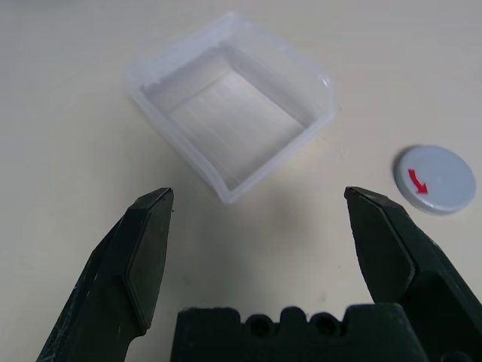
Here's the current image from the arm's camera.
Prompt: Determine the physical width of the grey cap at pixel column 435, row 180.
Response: The span of the grey cap at pixel column 435, row 180 from edge to edge is 4.7 centimetres.

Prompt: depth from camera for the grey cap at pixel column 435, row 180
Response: Looking through the camera, the grey cap at pixel column 435, row 180 is about 19.1 centimetres away.

